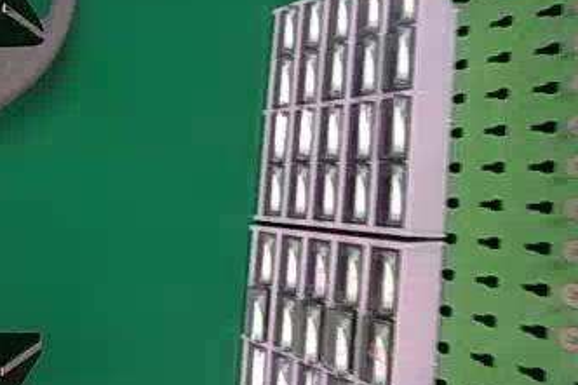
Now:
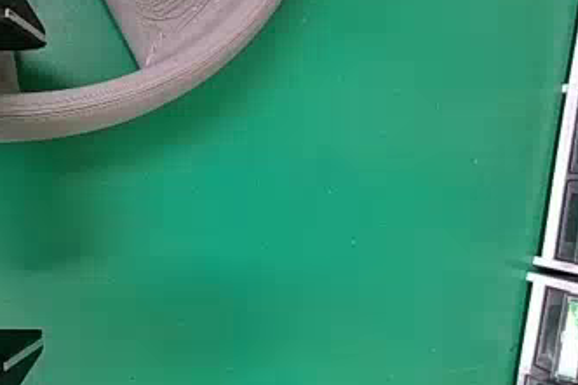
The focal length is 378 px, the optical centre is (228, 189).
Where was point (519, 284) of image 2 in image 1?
[247, 233]
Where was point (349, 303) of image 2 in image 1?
[128, 248]
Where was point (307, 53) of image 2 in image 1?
[88, 86]
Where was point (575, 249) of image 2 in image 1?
[269, 205]
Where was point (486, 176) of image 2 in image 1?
[219, 165]
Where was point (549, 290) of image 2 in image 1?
[260, 233]
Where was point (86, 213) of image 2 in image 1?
out of view
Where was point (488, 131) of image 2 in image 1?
[218, 137]
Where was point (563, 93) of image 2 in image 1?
[264, 115]
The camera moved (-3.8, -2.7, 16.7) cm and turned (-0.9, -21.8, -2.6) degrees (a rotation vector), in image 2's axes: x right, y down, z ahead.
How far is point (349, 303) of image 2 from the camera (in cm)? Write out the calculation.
Match in image 1: (128, 248)
Lens distortion: small
Corrected for the turn = (128, 248) rotated by (0.9, 21.8, 2.6) degrees = (272, 239)
Shift in x = 272 - 349 = -77 px
Pixels from centre = 272 - 228 = 44 px
Depth = (focal length × move right - pixels from centre × move ahead) / shift = (378 × (-3.8) - 44 × 16.7) / (-77) = (-1436.4 - 734.8) / (-77) = -2171.2 / (-77) = 28.2 cm
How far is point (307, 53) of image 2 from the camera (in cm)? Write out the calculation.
Match in image 1: (88, 86)
Lens distortion: small
Corrected for the turn = (88, 86) rotated by (0.9, 21.8, 2.6) degrees = (242, 83)
Shift in x = 242 - 307 = -65 px
Pixels from centre = 242 - 228 = 14 px
Depth = (focal length × move right - pixels from centre × move ahead) / shift = (378 × (-3.8) - 14 × 16.7) / (-65) = (-1436.4 - 233.8) / (-65) = -1670.2 / (-65) = 25.7 cm
